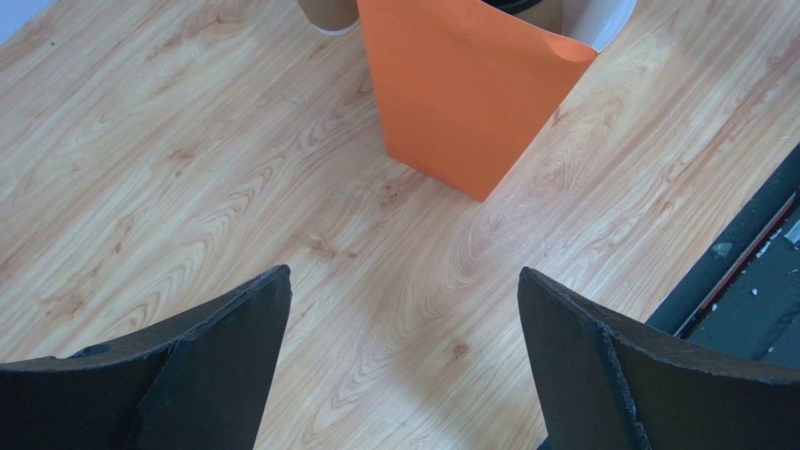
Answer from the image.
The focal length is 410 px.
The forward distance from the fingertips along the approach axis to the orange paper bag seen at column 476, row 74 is 4.2 in.
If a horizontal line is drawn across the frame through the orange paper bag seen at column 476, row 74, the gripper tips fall below it.
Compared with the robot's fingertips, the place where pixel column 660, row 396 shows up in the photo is lower.
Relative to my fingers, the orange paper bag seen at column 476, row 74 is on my right.
